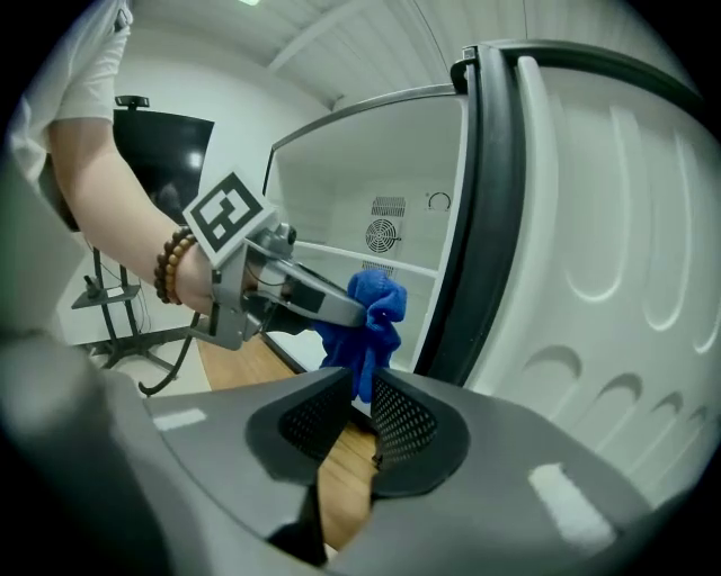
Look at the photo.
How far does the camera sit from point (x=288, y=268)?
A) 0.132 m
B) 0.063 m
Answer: A)
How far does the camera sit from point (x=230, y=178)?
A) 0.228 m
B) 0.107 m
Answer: B)
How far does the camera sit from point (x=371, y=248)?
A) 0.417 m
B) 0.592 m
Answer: A)
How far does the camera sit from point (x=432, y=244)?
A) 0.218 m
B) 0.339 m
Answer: B)
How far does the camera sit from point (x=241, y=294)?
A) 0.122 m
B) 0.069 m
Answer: A)
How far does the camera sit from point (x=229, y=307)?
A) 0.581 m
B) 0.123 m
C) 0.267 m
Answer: B)
